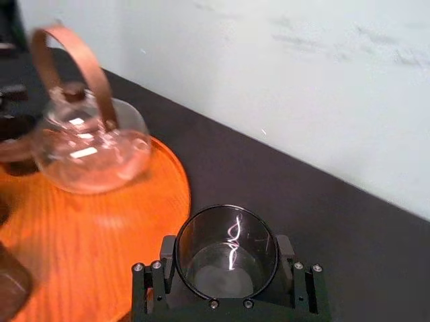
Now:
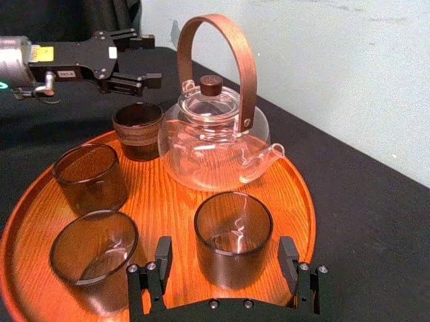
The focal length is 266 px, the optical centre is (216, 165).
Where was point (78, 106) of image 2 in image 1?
out of view
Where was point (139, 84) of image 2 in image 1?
[1, 100]
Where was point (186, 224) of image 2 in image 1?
[74, 229]
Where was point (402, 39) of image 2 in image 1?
[246, 33]
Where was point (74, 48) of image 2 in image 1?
out of view
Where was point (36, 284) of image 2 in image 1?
out of view
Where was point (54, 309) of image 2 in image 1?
out of view
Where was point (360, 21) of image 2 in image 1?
[213, 18]
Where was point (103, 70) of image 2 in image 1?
out of view
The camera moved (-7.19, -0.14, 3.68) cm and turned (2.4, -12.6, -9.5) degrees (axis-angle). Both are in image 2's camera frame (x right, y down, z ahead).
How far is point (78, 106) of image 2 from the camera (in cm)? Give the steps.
Same point in image 1: out of view, so can't triangulate
Estimated depth: about 50.9 cm
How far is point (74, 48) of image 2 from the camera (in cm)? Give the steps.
Same point in image 1: out of view, so can't triangulate
Estimated depth: about 32.5 cm
